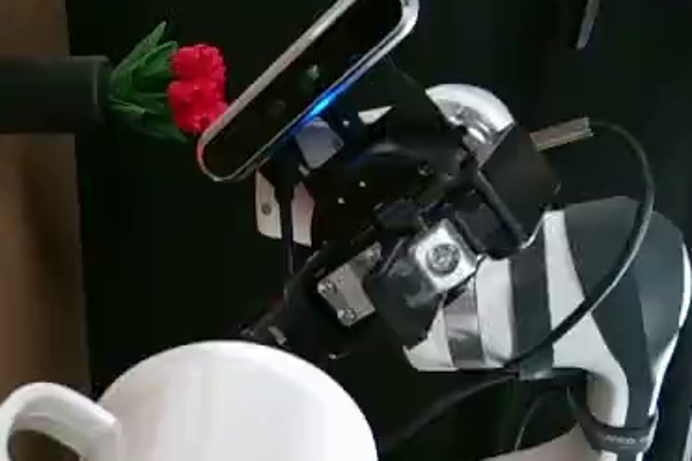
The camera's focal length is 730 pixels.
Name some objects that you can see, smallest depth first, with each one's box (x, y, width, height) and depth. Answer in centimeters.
1. red flower: [170, 45, 56, 37]; 85.7 cm
2. red flower: [168, 78, 60, 56]; 86.7 cm

